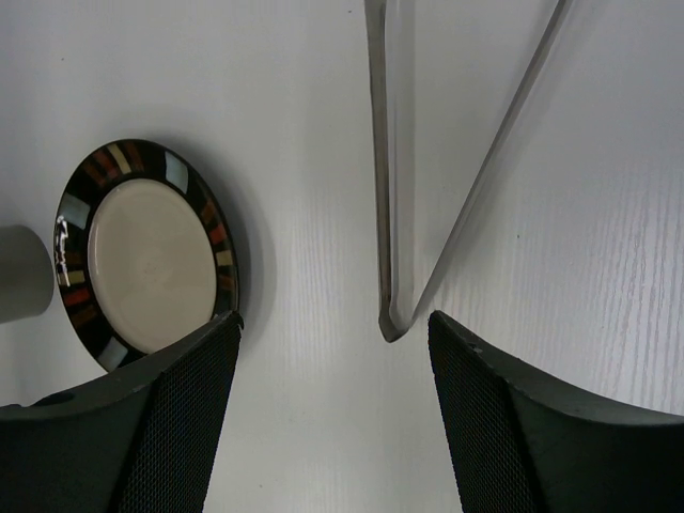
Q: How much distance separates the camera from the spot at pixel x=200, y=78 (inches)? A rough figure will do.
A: 13in.
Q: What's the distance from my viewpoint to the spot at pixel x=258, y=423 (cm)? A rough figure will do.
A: 36cm.
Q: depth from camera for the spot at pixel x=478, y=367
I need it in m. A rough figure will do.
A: 0.10m.
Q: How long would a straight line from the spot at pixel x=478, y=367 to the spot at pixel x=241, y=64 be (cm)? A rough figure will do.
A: 30cm.
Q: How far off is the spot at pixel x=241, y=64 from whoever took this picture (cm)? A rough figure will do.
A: 31cm.
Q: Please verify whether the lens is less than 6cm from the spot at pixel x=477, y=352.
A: No.
